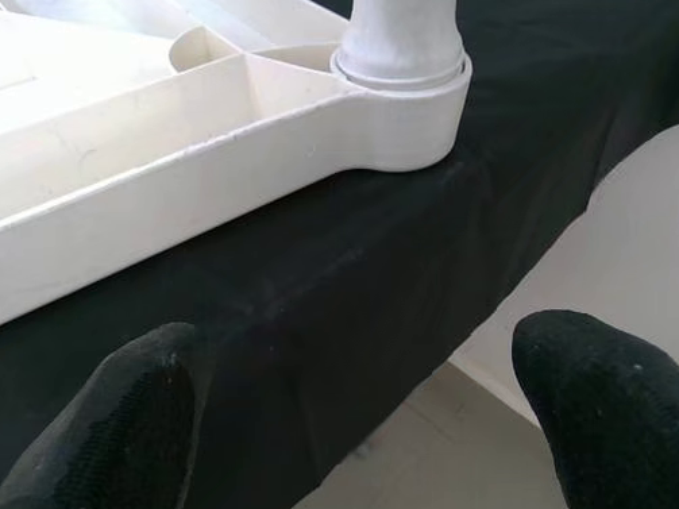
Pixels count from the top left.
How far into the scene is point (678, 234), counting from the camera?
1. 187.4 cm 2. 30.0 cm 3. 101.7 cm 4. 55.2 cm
4
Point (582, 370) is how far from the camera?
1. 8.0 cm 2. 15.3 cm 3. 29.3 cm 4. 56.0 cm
1
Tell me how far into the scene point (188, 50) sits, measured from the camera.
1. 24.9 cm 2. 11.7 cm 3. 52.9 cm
1
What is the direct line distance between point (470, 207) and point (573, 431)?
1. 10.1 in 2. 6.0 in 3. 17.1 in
2
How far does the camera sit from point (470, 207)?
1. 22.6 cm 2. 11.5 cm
1
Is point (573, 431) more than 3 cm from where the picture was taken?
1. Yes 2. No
1
